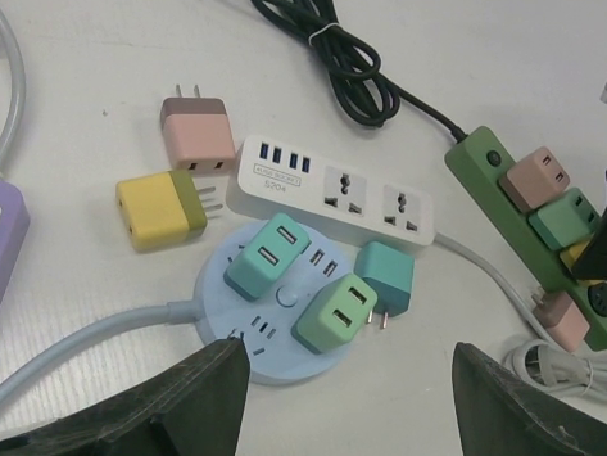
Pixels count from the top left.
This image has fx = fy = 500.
[request] If you push the yellow plug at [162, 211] sideways from its right side, as seen from the camera, does it move toward the gripper or away from the gripper? Format: JSON
[reply] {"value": "away from the gripper"}
[request] Which way, right or left, should the view swing so the shot moves off the yellow plug and onto the green power strip? Format: JSON
[reply] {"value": "right"}
[request] From this camera angle, which side of the socket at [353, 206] should you avoid searching to find the green power strip: right or left? Format: JSON
[reply] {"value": "left"}
